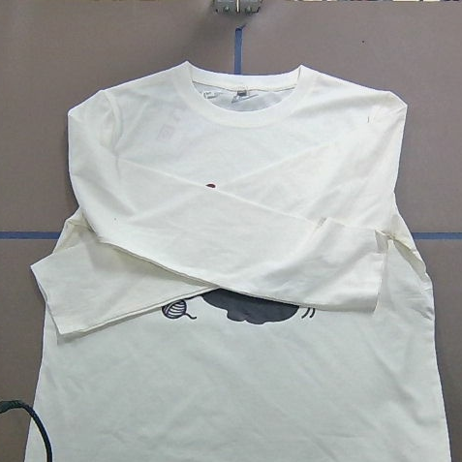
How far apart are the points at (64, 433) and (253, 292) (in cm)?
28.6
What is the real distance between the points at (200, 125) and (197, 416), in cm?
41.4
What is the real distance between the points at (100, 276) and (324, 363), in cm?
30.6
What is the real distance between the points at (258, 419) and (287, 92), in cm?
47.8
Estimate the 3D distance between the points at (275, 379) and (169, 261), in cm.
20.5
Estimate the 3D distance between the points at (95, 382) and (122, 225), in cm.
20.9
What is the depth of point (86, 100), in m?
0.969
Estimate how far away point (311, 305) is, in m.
0.856
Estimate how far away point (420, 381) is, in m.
0.811
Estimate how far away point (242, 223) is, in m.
0.900
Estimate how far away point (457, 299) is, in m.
0.865
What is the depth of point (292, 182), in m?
0.922
